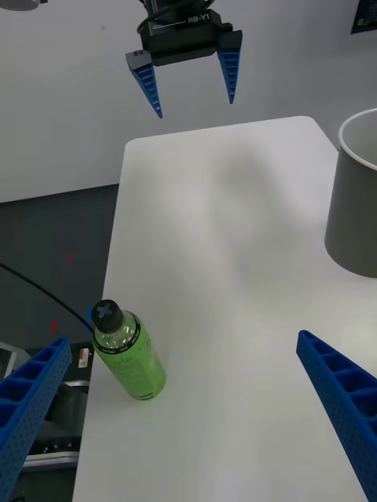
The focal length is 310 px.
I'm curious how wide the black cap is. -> 1.1 inches
